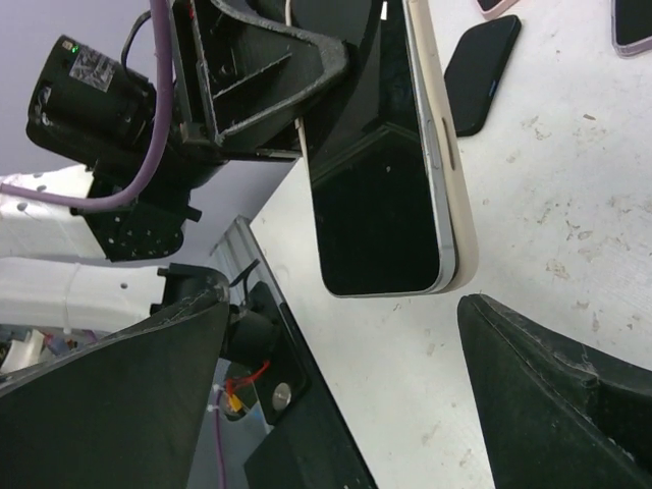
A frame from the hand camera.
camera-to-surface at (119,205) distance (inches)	12.2
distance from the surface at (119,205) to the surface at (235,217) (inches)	18.7
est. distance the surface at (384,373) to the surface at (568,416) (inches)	13.5
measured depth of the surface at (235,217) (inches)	30.9
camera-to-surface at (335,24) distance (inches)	7.2
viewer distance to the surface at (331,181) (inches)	7.6
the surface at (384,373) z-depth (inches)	16.0
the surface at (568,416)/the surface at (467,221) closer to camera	surface at (568,416)
